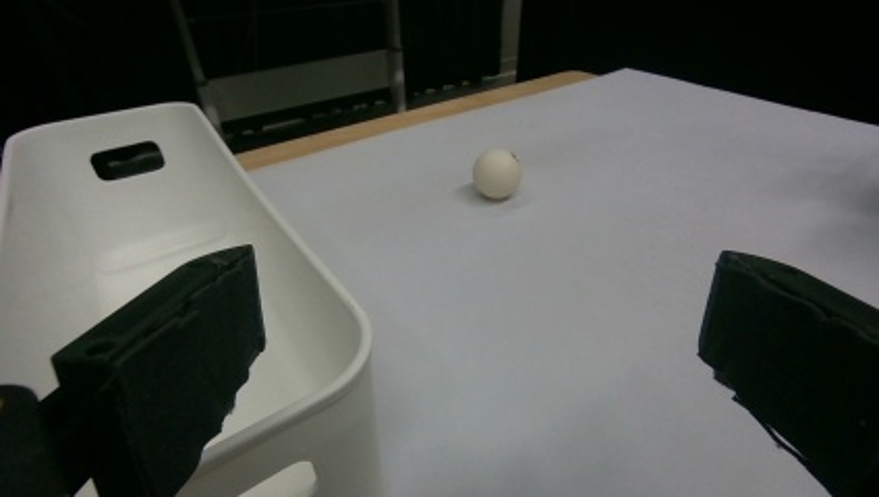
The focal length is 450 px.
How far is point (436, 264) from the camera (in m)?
0.306
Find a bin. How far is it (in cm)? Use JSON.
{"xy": [332, 301], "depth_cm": 14.6}
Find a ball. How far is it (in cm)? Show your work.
Pixel: (496, 174)
Opposite edges: (497, 148), (497, 199)
Size in the image = 199 - 148 = 51 px
Actual size ≈ 4.1 cm
Distance from the camera = focal length × actual size / size in the image = 450 × 4.1 / 51 = 36.2 cm
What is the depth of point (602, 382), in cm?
22.7
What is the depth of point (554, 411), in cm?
21.3
